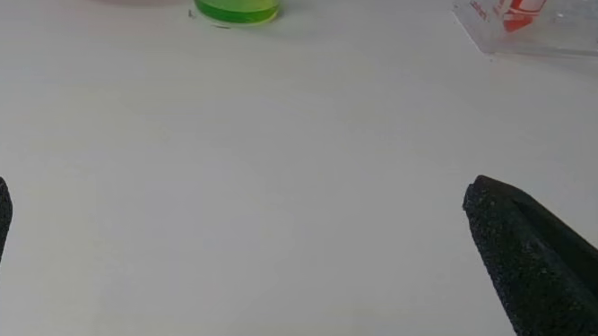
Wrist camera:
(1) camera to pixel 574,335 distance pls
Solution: around 4 inches
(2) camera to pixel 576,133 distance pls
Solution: around 17 inches
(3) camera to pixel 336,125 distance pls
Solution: around 15 inches
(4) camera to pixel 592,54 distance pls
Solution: around 21 inches
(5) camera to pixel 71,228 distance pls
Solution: around 11 inches
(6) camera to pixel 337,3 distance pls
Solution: around 21 inches
